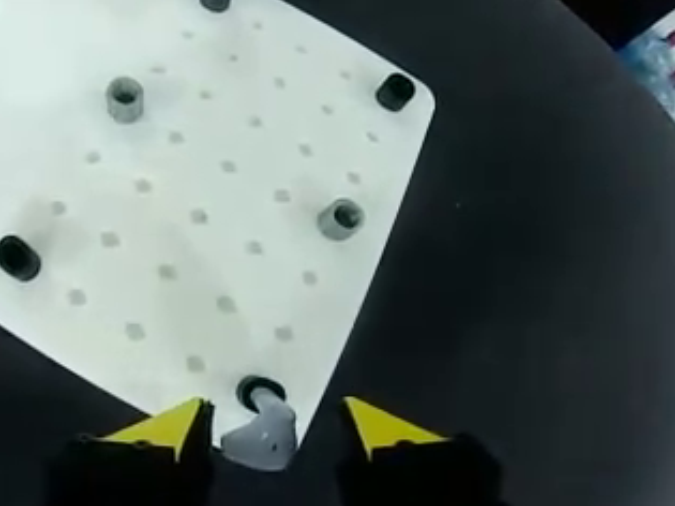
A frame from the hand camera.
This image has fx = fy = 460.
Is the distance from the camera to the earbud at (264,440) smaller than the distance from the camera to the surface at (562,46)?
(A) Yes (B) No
A
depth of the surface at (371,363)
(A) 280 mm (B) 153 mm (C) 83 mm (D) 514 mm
B
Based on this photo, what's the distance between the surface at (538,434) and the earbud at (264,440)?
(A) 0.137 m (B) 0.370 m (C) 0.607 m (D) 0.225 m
A
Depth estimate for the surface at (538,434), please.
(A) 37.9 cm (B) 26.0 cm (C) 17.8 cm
C
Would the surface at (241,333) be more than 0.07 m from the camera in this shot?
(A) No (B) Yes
B
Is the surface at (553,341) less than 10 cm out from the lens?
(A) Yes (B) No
B
